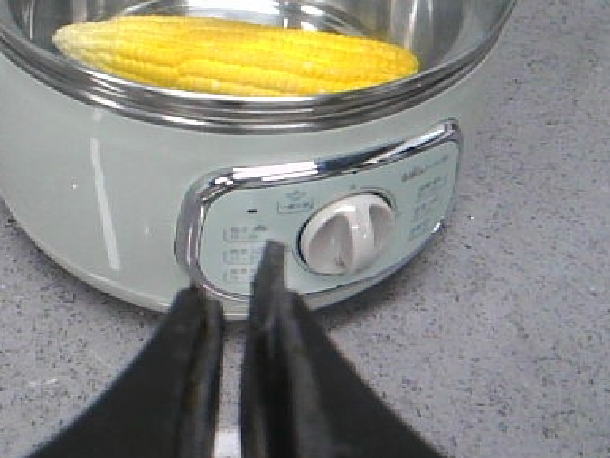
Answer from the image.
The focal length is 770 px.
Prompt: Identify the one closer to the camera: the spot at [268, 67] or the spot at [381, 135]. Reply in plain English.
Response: Of the spot at [268, 67] and the spot at [381, 135], the one in front from the camera's view is the spot at [381, 135].

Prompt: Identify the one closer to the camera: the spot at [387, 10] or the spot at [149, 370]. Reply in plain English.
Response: Of the spot at [387, 10] and the spot at [149, 370], the one in front from the camera's view is the spot at [149, 370].

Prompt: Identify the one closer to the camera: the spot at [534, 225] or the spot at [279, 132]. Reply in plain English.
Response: Of the spot at [534, 225] and the spot at [279, 132], the one in front from the camera's view is the spot at [279, 132].

